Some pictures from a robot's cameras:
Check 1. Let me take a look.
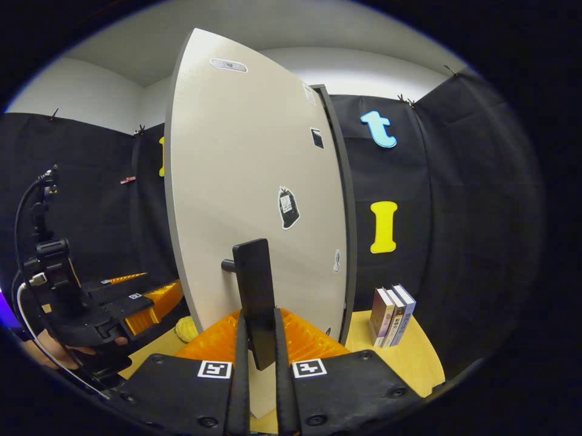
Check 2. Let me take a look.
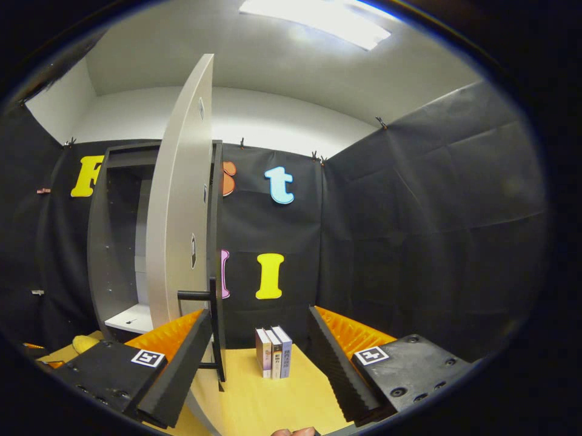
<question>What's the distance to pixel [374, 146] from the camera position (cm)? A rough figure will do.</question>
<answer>84 centimeters</answer>
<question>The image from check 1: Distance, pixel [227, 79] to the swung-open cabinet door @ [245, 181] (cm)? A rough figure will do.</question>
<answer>14 centimeters</answer>
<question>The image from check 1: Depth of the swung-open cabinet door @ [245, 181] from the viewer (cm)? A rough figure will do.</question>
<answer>16 centimeters</answer>
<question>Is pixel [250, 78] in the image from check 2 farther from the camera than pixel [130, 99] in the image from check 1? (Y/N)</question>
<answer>Y</answer>
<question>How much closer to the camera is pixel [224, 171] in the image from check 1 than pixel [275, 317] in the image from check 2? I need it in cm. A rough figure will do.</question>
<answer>78 centimeters</answer>
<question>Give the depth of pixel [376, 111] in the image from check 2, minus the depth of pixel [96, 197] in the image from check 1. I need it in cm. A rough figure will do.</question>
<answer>95 centimeters</answer>
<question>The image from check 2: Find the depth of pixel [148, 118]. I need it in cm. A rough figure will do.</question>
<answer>88 centimeters</answer>
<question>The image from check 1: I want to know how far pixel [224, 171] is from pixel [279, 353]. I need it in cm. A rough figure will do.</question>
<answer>15 centimeters</answer>
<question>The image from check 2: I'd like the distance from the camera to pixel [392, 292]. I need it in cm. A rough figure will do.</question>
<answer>66 centimeters</answer>
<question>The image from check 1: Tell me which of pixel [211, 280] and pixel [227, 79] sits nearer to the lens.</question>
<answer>Pixel [211, 280]</answer>
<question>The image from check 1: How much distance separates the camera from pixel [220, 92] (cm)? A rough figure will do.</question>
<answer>14 centimeters</answer>
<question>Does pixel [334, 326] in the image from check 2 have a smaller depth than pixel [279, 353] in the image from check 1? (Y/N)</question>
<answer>N</answer>
